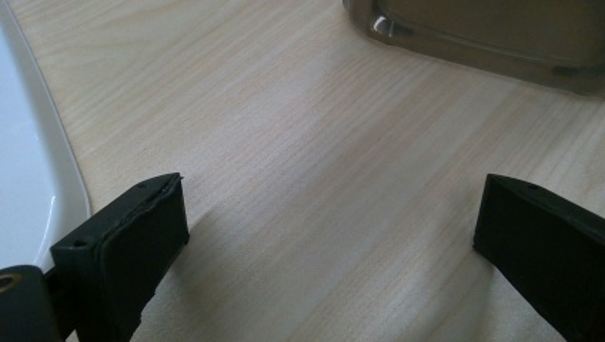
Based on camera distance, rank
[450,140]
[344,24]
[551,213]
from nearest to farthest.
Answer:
[551,213] → [450,140] → [344,24]

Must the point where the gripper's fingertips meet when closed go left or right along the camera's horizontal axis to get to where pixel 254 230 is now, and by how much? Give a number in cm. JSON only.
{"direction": "left", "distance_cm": 2.5}

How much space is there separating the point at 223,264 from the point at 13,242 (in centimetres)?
6.8

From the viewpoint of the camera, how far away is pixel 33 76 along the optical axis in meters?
0.130

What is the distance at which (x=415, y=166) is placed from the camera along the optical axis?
0.370ft

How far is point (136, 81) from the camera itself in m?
0.129

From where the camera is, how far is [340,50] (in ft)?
0.451

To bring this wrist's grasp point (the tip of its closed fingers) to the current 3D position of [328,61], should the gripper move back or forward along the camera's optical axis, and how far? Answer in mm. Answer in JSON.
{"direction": "forward", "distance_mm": 21}

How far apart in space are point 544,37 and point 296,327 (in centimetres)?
15.9

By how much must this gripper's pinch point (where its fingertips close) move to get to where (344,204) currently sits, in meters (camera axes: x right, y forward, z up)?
(0.005, -0.007, -0.004)

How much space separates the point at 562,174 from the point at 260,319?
117 millimetres

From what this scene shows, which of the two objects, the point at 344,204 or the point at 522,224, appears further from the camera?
the point at 344,204

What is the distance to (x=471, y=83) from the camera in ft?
0.426

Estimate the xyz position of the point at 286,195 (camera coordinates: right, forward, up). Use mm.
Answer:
(-6, 108, -9)

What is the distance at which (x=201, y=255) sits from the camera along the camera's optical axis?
0.099 metres

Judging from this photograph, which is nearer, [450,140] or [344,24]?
[450,140]

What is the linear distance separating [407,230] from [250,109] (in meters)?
0.074

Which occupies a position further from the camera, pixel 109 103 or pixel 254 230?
pixel 109 103

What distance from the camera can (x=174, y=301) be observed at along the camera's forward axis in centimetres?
9.3

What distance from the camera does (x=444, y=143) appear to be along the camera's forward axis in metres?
0.117

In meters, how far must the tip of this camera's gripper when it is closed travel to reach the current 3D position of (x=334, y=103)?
0.037

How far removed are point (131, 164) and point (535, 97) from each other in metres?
0.162

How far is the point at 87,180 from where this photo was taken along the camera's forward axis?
0.360 ft

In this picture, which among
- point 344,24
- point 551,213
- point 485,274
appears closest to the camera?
point 551,213

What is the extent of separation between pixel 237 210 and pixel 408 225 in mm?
58

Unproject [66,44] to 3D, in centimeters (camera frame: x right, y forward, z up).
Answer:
(-10.7, 13.9, 5.7)

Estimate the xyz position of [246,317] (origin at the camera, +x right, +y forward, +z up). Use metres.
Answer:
(-0.017, 0.091, -0.043)
